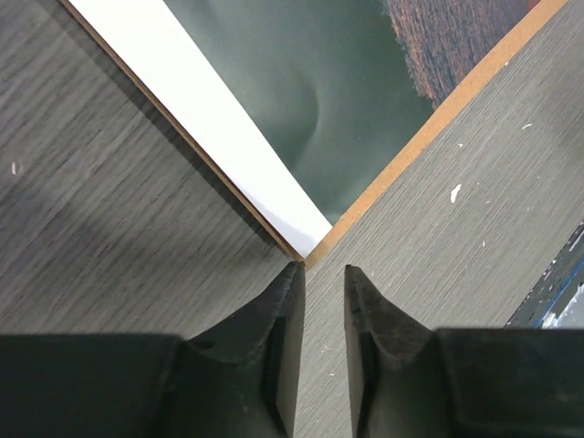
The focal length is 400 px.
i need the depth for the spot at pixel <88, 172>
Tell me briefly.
The spot at pixel <88, 172> has a depth from the camera of 107 mm.
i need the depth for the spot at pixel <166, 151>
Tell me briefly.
The spot at pixel <166, 151> has a depth from the camera of 115 mm.
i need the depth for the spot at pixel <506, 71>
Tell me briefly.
The spot at pixel <506, 71> has a depth from the camera of 184 mm.
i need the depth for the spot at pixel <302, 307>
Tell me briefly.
The spot at pixel <302, 307> has a depth from the camera of 131 mm.
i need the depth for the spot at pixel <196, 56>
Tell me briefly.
The spot at pixel <196, 56> has a depth from the camera of 104 mm.
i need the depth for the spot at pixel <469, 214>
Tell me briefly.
The spot at pixel <469, 214> has a depth from the camera of 220 mm.
